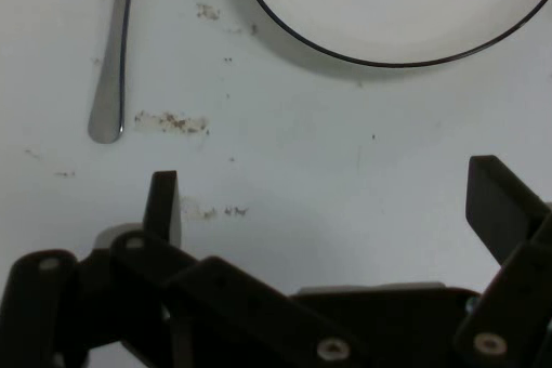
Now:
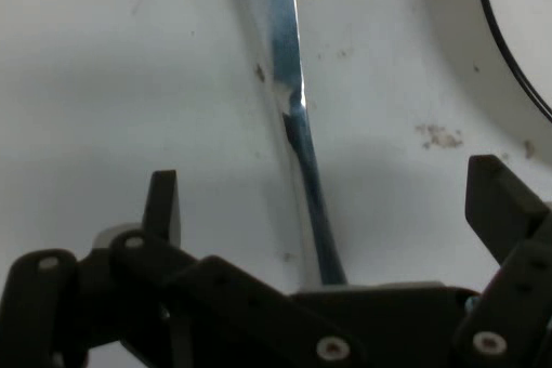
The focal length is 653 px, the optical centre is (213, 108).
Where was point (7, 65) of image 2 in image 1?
out of view
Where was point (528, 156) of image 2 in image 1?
[253, 34]
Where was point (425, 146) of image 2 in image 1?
[198, 16]
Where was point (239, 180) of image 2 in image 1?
[85, 10]
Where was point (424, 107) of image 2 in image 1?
out of view
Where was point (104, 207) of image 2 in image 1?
[0, 7]
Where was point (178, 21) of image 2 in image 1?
out of view
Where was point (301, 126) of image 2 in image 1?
out of view
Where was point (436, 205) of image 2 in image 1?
[193, 50]
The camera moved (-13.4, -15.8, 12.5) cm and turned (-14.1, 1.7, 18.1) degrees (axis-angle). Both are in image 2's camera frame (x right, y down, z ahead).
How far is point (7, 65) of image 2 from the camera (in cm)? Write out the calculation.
In image 1: out of view, so can't triangulate
Depth ≈ 27.8 cm
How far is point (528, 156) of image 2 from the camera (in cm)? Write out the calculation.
In image 1: (253, 34)
Lens distortion: small
With the camera's turn undone = (253, 34) rotated by (14.1, -1.7, -18.1) degrees = (183, -141)
Shift in x = 183 - 528 = -345 px
Pixels from centre = 183 - 213 = -30 px
Depth = (focal length * move right - pixels from centre * move ahead) / shift = (653 * (-13.4) - (-30) * 12.5) / (-345) = (-8750.2 - (-375)) / (-345) = -8375.2 / (-345) = 24.3 cm
